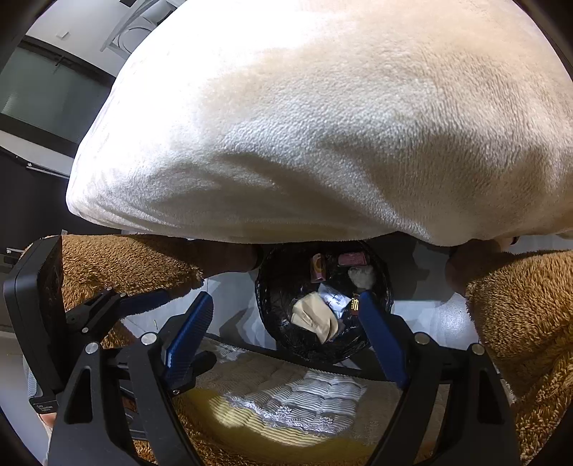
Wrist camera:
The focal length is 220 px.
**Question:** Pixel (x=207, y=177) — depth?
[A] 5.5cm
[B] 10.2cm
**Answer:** [B]

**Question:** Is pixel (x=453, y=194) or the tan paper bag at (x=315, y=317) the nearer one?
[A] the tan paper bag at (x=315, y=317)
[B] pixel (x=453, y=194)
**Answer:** [B]

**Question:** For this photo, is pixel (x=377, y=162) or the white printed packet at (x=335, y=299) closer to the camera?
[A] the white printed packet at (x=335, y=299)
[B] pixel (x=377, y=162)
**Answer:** [B]

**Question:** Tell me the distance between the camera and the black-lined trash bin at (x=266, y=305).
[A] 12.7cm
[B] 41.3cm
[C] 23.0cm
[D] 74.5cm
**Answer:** [B]

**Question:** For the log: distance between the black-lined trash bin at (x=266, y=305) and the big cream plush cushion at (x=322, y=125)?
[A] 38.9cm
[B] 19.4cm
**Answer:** [A]

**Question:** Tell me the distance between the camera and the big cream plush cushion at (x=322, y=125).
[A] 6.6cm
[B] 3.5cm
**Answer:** [A]

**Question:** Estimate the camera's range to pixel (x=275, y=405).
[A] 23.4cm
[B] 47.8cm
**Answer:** [A]

